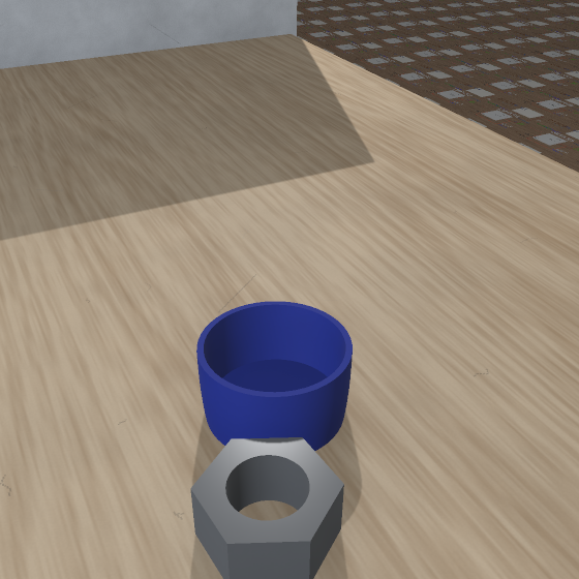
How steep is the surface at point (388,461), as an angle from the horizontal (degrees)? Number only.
0
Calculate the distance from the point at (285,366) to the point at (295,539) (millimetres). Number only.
94
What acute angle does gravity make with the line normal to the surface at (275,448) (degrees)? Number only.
0
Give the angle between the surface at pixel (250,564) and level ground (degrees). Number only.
90
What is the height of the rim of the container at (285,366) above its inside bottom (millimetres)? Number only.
26
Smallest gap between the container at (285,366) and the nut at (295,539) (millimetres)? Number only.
9
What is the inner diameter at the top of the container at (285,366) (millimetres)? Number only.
49
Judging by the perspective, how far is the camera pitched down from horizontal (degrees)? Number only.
33
